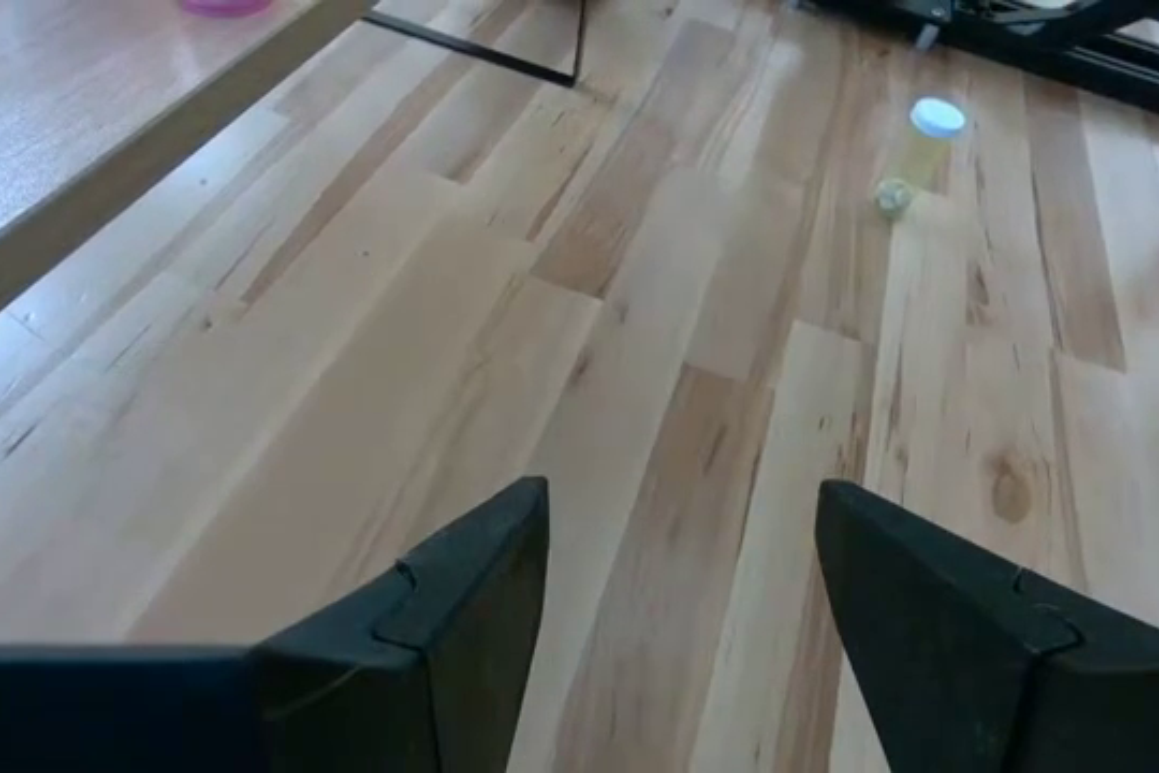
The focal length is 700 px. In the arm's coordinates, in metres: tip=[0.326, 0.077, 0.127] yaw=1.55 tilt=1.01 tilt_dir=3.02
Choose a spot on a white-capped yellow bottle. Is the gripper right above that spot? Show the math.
White-capped yellow bottle: at (936, 119)
Going straight down, the gripper lands at: (596, 720)
Offset right in the image: about 0.155 m
Offset up in the image: about 0.272 m
Image right, in the arm's axes = (cos(yaw), sin(yaw)) = (cos(1.55), sin(1.55)) = (0.021, 1.000)
Image up, in the arm's axes = (-sin(yaw), cos(yaw)) = (-1.000, 0.021)
Move = offset right * image right + offset up * image up = 0.155 * (0.021, 1.000) + 0.272 * (-1.000, 0.021) = (-0.269, 0.161) m
Goal = tip + move = (0.326, 0.077) + (-0.269, 0.161) = (0.057, 0.238) m
Length of the move = sqrt((-0.269)^2 + 0.161^2) = 0.313 m
Lined up (within 0.02 m)? 0.313 >= 0.02, so no
